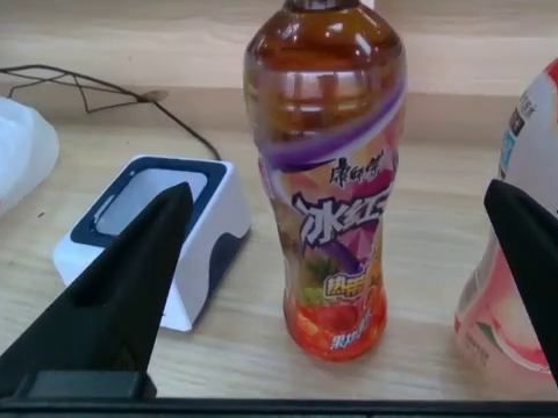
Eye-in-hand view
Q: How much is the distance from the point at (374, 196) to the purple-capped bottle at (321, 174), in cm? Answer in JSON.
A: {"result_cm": 2.8}
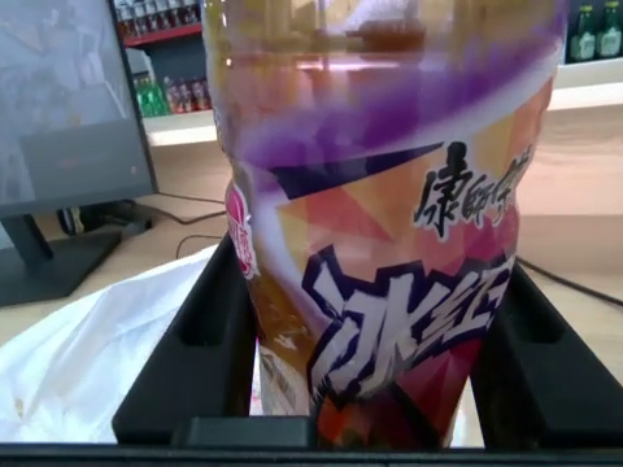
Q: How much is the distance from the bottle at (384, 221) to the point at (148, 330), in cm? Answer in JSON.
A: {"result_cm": 39.3}
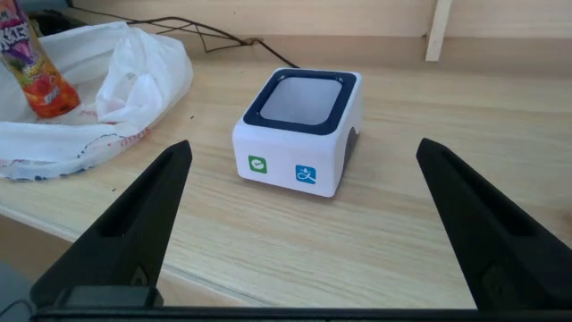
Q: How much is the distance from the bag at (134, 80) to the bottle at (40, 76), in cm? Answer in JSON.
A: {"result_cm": 14.7}
